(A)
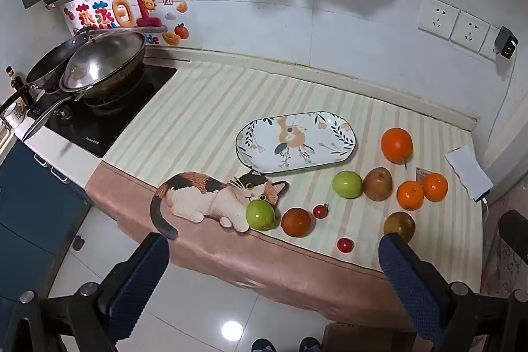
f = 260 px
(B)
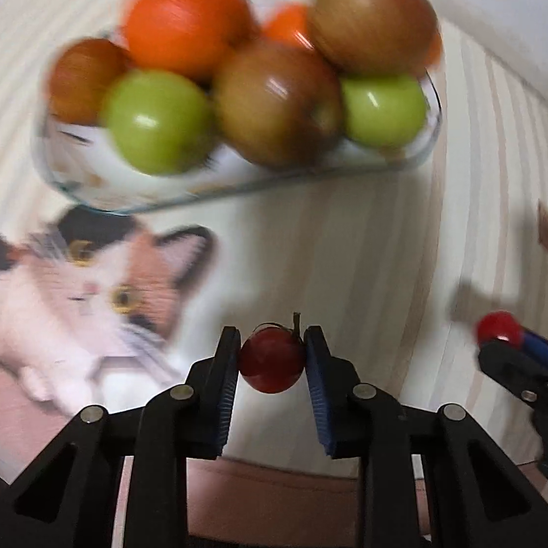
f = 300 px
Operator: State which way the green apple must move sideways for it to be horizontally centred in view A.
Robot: left
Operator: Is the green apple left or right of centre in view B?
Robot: left
